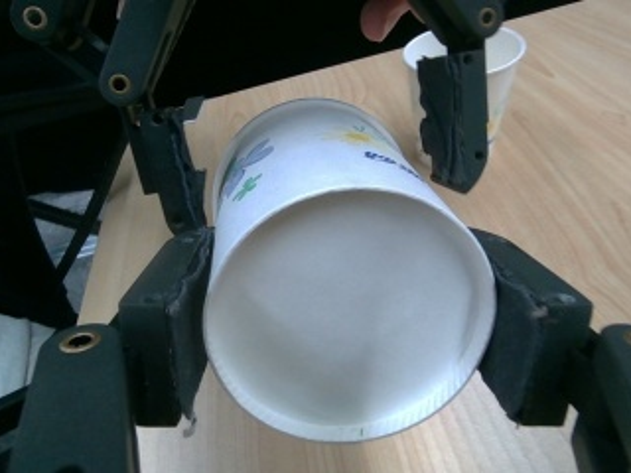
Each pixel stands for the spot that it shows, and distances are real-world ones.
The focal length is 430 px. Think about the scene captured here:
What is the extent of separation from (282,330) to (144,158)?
78 millimetres

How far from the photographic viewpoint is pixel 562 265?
0.807 ft

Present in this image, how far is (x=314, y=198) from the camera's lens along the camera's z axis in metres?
0.070

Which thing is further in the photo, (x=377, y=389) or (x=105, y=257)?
(x=105, y=257)

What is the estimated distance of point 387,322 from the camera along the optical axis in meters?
0.079

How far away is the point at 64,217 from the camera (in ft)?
3.964

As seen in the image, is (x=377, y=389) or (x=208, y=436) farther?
(x=208, y=436)

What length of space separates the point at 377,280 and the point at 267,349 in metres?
0.024

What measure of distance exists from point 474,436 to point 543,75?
1.064ft

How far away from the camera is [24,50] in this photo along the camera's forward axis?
30.7 cm

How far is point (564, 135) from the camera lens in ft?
1.058

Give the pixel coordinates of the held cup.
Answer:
[497, 67]

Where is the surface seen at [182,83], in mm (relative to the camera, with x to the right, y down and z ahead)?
(-159, -182, 504)

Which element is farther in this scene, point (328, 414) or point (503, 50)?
point (503, 50)

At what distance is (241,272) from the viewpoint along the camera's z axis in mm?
73

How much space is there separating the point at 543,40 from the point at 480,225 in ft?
0.863

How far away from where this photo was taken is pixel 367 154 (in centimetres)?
8.4

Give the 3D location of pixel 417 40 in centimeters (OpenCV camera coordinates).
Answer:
(6.9, -13.5, 29.5)
